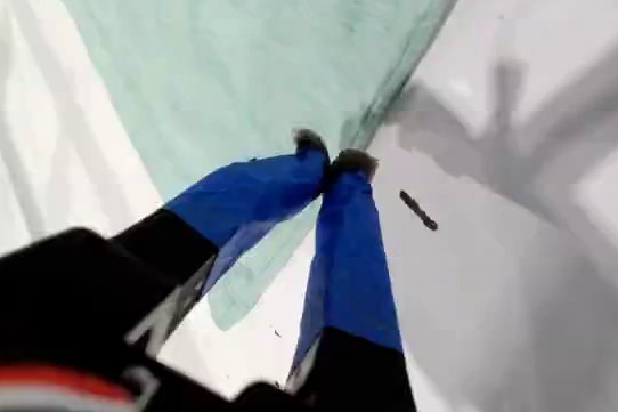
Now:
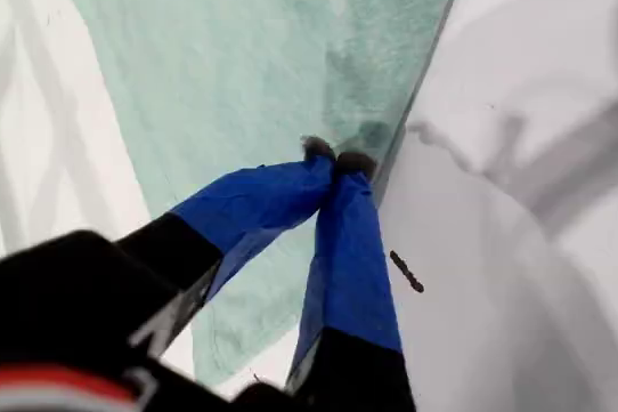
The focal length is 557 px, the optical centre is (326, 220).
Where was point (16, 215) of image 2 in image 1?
[35, 200]
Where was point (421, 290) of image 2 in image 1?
[434, 228]
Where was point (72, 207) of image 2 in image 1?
[84, 185]
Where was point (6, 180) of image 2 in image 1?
[21, 167]
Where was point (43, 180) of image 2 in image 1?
[54, 162]
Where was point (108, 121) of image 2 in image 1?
[105, 92]
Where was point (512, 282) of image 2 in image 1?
[530, 206]
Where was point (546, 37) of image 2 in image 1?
out of view
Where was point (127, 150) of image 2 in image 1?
[126, 119]
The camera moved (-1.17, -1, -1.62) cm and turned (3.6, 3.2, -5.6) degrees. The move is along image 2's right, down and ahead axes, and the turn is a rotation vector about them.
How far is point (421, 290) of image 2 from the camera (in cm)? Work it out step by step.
Same point in image 1: (434, 228)
Lens distortion: small
Corrected for the turn = (434, 228) rotated by (-3.6, -3.2, 5.6) degrees = (399, 272)
Shift in x = 399 − 421 = -22 px
Pixels from centre = 399 − 326 = 73 px
Depth = (focal length × move right − pixels from centre × move ahead) ÷ shift = (557 × (-1.17) − 73 × (-1.62)) ÷ (-22) = (-651.69 − (-118.26)) ÷ (-22) = -533.43 ÷ (-22) = 24.2 cm
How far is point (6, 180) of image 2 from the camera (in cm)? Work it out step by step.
Same point in image 1: (21, 167)
Lens distortion: small
Corrected for the turn = (21, 167) rotated by (-3.6, -3.2, 5.6) degrees = (-14, 169)
Shift in x = -14 − 6 = -20 px
Pixels from centre = -14 − 326 = -340 px
Depth = (focal length × move right − pixels from centre × move ahead) ÷ shift = (557 × (-1.17) − (-340) × (-1.62)) ÷ (-20) = (-651.69 − 550.8) ÷ (-20) = -1202.49 ÷ (-20) = 60.1 cm
